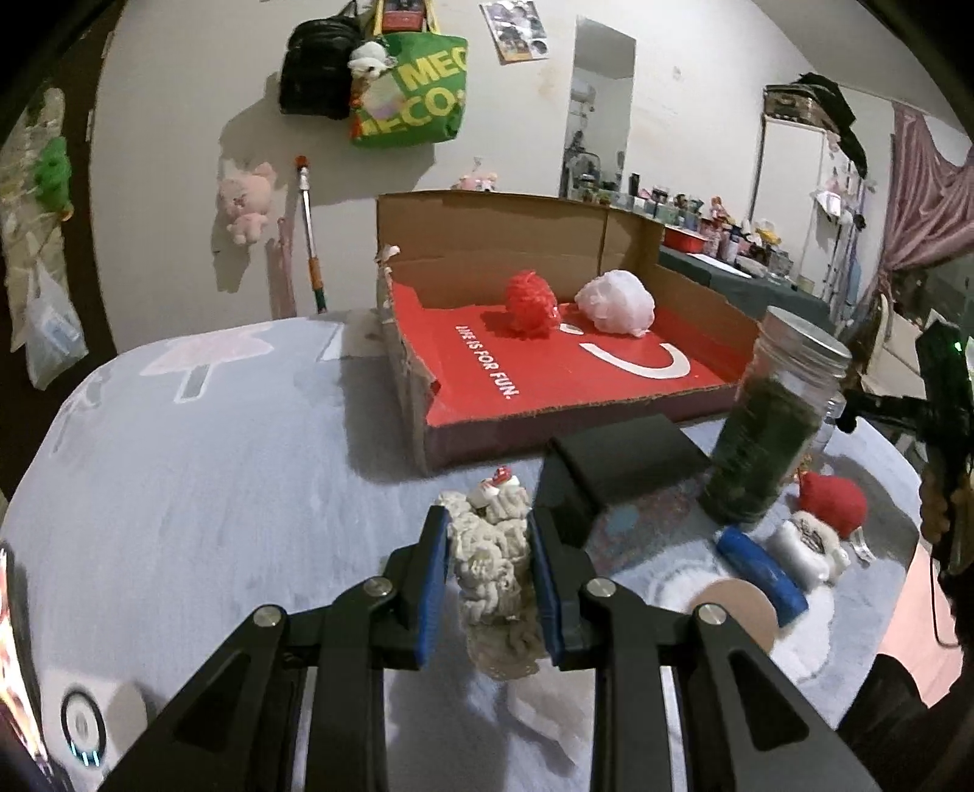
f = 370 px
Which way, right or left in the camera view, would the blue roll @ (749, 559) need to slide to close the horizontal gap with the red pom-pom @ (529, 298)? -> left
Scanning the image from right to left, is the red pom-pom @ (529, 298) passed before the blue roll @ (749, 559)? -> no
